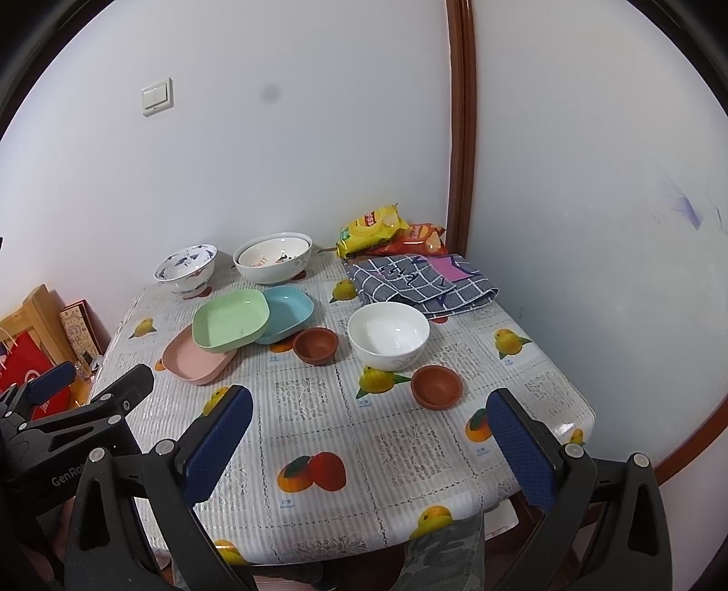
Depth reading at the blue plate at x=289, y=304? No need to be exact. Say it as you would aloud.
Five hundred forty-eight millimetres
Is the brown dish at x=436, y=386 nearer to the camera than the white bowl at x=387, y=333, or the other way round?
The brown dish
What's the straight distance from the green plate at x=231, y=321 over to the brown dish at x=436, y=386? No need to be exact. Say it as you would aloud.
Three hundred sixty-four millimetres
What's the distance from my viewpoint to the green plate at x=231, y=321? No need to be exact. Say it as you would aloud.
Four hundred sixty-two millimetres
What would you say the width of the white bowl at x=387, y=333 is? No need to be exact. Say it as you would aloud.
One hundred nineteen millimetres
